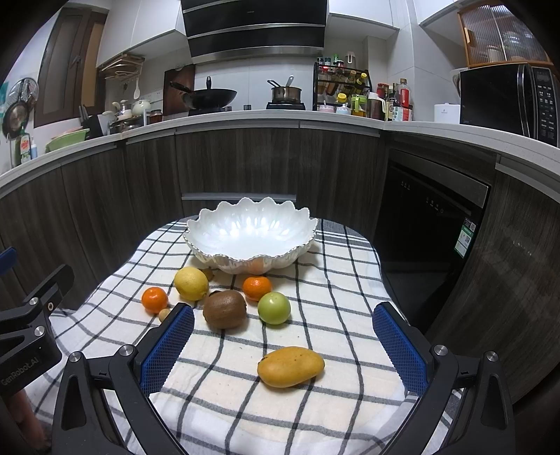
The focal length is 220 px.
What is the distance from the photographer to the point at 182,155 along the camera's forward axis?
93.5cm

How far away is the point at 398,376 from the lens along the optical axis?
0.683ft

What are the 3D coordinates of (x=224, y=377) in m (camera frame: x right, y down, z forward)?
(-0.070, 0.168, 0.217)

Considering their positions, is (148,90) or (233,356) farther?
(148,90)

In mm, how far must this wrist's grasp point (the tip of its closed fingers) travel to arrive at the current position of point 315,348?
179

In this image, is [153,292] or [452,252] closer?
[153,292]

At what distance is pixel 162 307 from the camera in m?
0.295

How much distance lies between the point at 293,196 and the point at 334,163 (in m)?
0.250

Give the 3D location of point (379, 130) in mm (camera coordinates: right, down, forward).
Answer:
(442, -492, 813)

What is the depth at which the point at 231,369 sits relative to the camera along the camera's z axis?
0.753 feet

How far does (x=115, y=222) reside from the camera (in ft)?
3.120

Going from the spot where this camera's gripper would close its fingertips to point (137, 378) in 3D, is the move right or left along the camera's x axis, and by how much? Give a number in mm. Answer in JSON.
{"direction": "left", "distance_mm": 52}

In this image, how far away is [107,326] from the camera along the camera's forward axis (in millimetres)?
250

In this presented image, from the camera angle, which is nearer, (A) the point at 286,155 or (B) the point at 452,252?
(B) the point at 452,252

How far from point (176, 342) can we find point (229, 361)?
0.626 feet

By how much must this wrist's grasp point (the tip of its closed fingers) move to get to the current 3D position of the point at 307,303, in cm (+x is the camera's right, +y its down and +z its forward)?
(4.1, 6.8, 21.2)

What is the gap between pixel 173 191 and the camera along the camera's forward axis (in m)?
1.030

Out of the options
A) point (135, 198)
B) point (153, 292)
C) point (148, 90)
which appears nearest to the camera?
point (153, 292)

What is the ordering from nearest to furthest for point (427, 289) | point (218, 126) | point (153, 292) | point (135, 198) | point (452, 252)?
point (153, 292), point (452, 252), point (427, 289), point (218, 126), point (135, 198)

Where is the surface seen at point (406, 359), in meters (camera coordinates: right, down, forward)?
(0.050, 0.048, 0.066)

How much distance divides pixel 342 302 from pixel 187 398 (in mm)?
274

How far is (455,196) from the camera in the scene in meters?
0.398

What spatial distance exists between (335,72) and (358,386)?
1431 millimetres

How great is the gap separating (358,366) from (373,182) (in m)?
0.894

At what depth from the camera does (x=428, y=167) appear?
0.510m

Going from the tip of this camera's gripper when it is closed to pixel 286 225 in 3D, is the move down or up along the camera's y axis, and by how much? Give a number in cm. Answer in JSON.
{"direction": "up", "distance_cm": 7.0}

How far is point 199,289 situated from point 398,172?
2.599 ft
